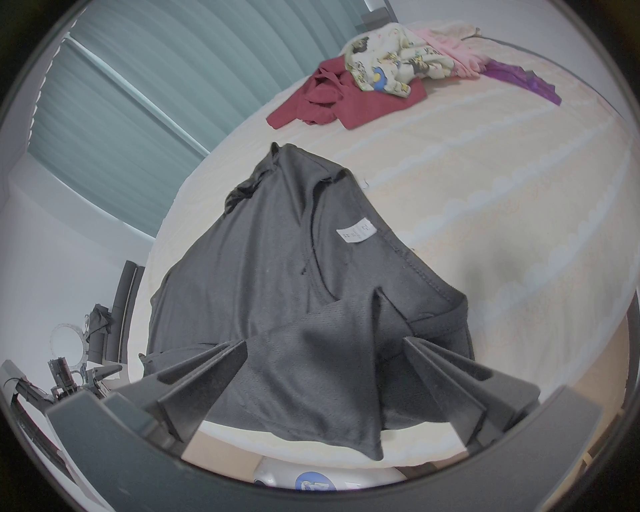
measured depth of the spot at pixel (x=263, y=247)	8.2 in
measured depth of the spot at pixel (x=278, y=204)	9.0 in
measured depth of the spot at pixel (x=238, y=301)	7.3 in
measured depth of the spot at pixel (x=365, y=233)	5.9 in
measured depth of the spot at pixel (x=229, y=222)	11.0 in
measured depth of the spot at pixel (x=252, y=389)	4.9 in
